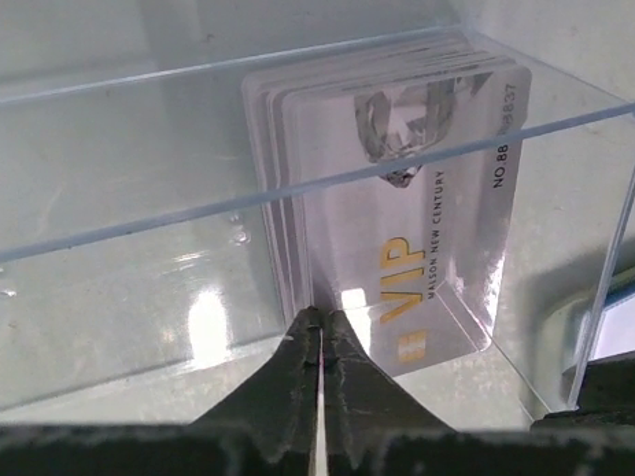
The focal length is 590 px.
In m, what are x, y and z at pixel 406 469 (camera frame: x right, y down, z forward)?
(0.005, 0.013, 0.032)

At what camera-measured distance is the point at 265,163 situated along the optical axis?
139mm

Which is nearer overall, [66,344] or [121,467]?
[121,467]

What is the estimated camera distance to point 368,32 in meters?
0.143

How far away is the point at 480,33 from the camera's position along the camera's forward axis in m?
0.152

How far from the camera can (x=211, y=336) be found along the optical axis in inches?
7.02

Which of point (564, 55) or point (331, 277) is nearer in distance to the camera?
point (331, 277)

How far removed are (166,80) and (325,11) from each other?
4.0cm

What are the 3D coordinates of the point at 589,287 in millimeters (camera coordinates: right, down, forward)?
(104, 19, 224)

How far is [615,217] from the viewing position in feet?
0.678

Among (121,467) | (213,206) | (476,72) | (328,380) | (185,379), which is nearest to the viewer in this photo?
(121,467)

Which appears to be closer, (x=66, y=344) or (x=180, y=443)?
(x=180, y=443)

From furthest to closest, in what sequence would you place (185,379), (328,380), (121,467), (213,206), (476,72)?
(185,379) → (213,206) → (476,72) → (328,380) → (121,467)

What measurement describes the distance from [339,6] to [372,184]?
0.143 feet

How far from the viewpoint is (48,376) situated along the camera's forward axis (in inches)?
6.60

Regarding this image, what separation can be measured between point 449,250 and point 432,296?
14 mm

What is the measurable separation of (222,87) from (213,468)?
11.8cm

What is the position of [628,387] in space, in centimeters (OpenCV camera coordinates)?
(7.4, 3.6, 13.7)

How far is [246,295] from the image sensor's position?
174mm

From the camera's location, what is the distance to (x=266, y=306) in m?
0.179

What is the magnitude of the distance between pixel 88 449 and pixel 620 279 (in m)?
0.228

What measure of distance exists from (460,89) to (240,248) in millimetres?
74

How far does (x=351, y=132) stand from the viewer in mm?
123
